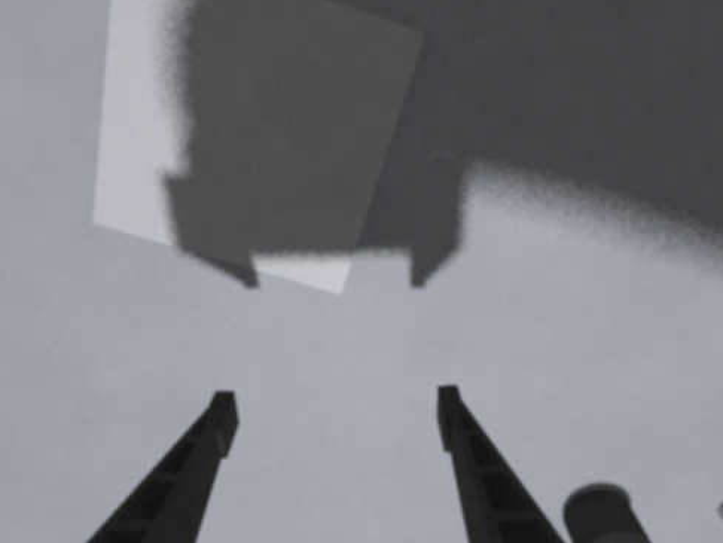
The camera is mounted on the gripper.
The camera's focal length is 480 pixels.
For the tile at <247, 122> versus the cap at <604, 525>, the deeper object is the cap.
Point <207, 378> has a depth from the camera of twenty-two centimetres.
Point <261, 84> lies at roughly sixteen centimetres from the camera.
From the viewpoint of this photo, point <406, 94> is seventeen centimetres away.
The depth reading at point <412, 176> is eighteen centimetres.
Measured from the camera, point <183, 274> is twenty centimetres away.
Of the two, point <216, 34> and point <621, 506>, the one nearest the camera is point <216, 34>.
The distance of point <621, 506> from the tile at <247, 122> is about twenty-four centimetres.
